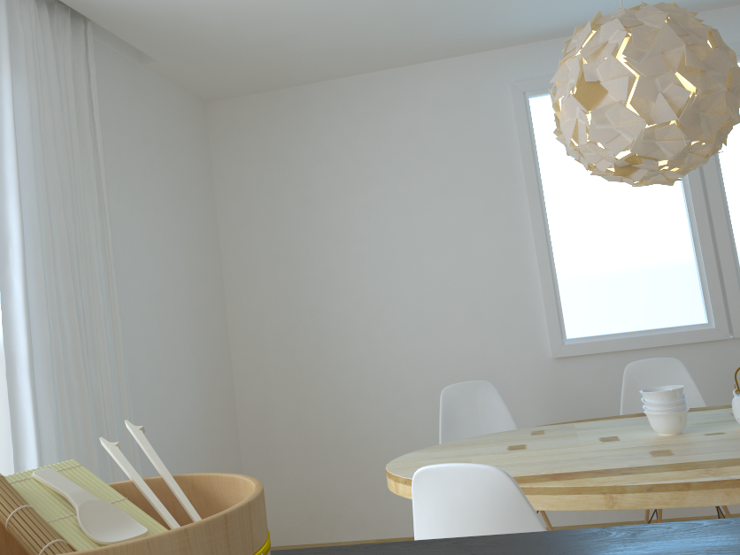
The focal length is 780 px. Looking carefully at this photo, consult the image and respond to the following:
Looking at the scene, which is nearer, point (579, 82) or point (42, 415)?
point (579, 82)

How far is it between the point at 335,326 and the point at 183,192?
117cm

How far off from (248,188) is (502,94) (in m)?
1.64

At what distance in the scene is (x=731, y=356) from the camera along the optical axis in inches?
167

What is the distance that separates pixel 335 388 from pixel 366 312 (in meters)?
0.48

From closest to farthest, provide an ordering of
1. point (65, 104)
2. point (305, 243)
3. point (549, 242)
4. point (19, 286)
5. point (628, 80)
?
1. point (628, 80)
2. point (19, 286)
3. point (65, 104)
4. point (549, 242)
5. point (305, 243)

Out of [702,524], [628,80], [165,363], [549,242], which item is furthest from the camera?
[549,242]

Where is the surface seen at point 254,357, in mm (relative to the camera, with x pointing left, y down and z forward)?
(694, 475, 4770)

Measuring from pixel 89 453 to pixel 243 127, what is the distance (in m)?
2.44

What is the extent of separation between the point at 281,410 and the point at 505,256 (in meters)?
1.60

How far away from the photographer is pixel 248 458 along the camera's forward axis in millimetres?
4766

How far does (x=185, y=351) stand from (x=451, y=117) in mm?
2010

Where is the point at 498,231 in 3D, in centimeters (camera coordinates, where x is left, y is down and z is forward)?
(-74, -27, 450)

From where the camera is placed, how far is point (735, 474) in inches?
85.4

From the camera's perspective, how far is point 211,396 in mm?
4443

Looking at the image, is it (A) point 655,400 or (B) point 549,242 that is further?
(B) point 549,242

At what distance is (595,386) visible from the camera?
4.38m

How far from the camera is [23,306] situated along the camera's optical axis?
2.77 metres

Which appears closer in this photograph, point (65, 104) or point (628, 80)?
point (628, 80)

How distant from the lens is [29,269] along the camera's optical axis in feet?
9.34

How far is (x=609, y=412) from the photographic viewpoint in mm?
4368

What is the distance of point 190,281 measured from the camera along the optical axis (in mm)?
4346

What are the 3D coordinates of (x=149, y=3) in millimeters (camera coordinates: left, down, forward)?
(953, -1177, 3283)
